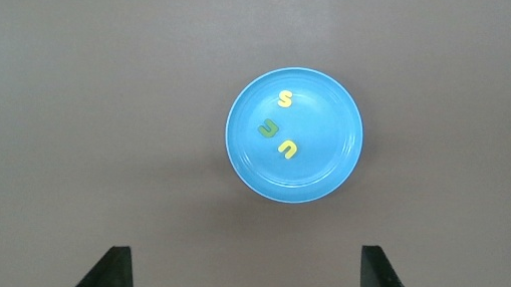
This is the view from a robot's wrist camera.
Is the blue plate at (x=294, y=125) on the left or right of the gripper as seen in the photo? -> Right
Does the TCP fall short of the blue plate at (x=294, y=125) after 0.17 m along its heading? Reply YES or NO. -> YES
